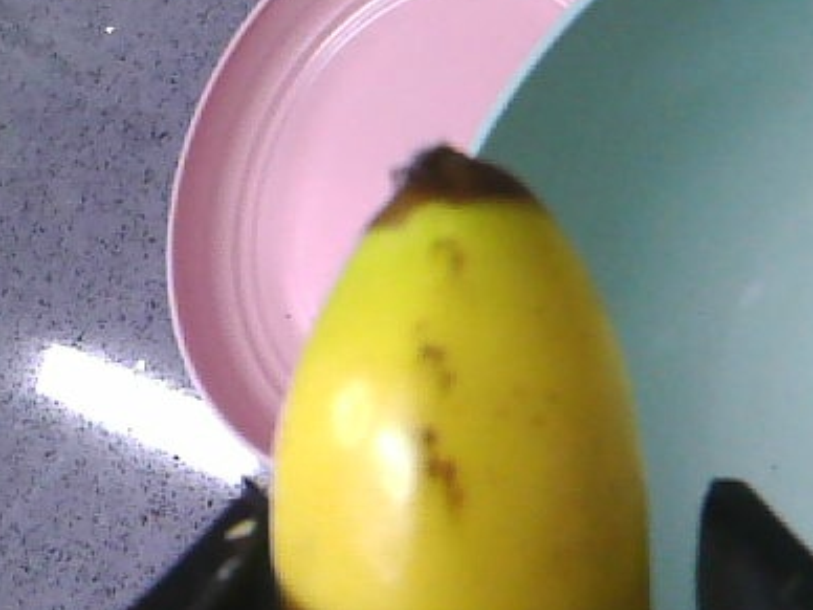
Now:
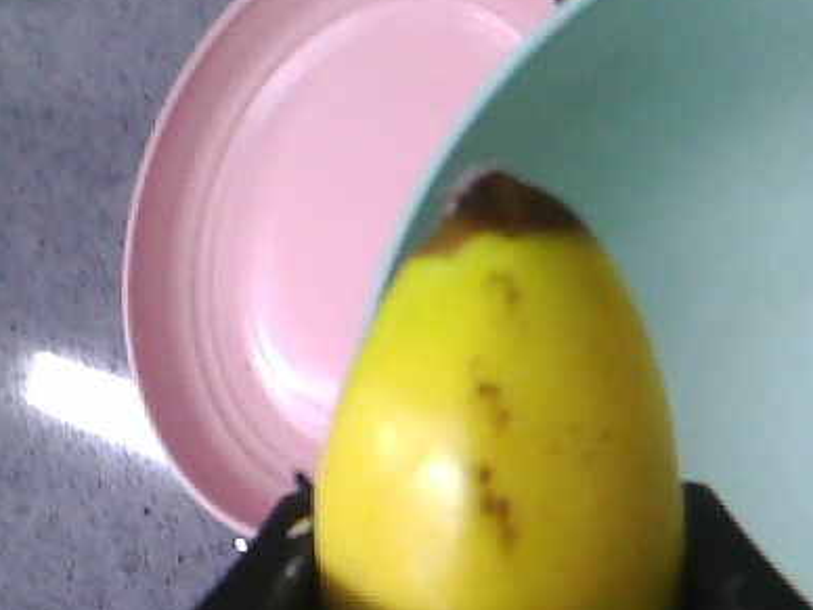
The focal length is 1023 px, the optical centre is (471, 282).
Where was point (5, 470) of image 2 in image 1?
[32, 417]
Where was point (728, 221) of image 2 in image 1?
[792, 166]
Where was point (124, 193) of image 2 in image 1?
[170, 153]
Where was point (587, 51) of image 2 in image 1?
out of view
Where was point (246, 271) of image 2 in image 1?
[291, 225]
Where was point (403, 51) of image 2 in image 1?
[463, 12]
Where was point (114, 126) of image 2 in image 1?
[163, 86]
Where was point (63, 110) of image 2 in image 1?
[113, 70]
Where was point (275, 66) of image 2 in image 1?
[333, 25]
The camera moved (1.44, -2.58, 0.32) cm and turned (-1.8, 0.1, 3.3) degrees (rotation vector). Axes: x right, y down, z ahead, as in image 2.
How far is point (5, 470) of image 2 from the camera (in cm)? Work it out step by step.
Same point in image 1: (32, 417)
Lens distortion: small
Without the rotation = (32, 417) rotated by (1.8, -0.1, -3.3) degrees = (39, 410)
Shift in y = 410 − 470 = -60 px
Pixels from centre = 410 − 282 = 128 px
Depth = (focal length × move down − pixels from centre × move ahead) ÷ shift = (1023 × (-2.58) − 128 × 0.32) ÷ (-60) = (-2639.34 − 40.96) ÷ (-60) = -2680.3 ÷ (-60) = 44.7 cm
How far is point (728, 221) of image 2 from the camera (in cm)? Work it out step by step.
Same point in image 1: (792, 166)
Lens distortion: small
Without the rotation = (792, 166) rotated by (1.8, -0.1, -3.3) degrees = (783, 115)
Shift in y = 115 − 221 = -106 px
Pixels from centre = 115 − 282 = -167 px
Depth = (focal length × move down − pixels from centre × move ahead) ÷ shift = (1023 × (-2.58) − (-167) × 0.32) ÷ (-106) = (-2639.34 − (-53.44)) ÷ (-106) = -2585.9 ÷ (-106) = 24.4 cm
